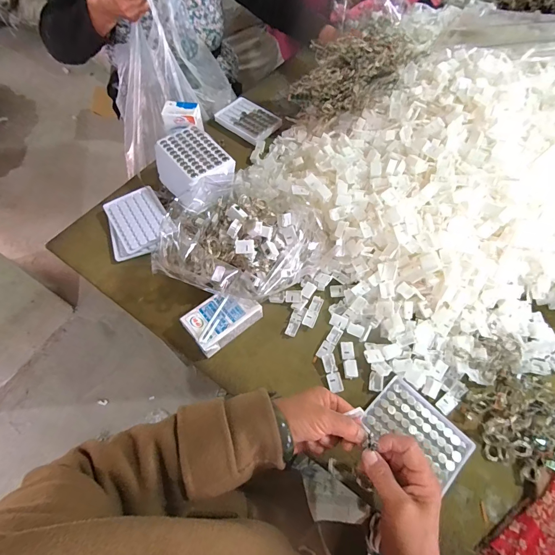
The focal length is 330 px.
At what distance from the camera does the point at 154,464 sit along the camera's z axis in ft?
1.049

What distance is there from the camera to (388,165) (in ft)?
1.703

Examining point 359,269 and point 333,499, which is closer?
point 359,269

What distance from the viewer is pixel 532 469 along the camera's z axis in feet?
1.369

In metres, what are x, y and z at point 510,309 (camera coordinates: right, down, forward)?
(0.354, 0.049, 0.497)

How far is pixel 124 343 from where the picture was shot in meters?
1.159

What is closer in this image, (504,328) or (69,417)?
(504,328)

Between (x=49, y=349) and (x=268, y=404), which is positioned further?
(x=49, y=349)

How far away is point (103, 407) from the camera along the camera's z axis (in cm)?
107.9

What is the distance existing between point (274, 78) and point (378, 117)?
0.368 m

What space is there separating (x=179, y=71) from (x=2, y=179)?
1.364 meters

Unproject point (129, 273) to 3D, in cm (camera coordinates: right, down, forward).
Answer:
(-25.5, -0.6, 56.3)

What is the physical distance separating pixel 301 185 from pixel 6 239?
4.766ft

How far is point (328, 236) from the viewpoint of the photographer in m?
0.547

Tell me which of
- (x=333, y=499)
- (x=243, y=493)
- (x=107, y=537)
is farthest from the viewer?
(x=333, y=499)

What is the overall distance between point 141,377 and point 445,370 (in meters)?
1.005

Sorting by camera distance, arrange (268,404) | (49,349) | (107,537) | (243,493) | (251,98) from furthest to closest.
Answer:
(49,349)
(251,98)
(243,493)
(268,404)
(107,537)

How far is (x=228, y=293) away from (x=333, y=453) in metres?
0.260

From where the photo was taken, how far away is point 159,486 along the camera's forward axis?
0.318 metres

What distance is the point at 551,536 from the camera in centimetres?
38.1

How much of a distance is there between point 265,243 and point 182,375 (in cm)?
85.8

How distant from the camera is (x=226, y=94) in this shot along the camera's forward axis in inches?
31.67

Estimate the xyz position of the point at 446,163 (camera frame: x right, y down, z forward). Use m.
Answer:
(0.255, -0.171, 0.493)
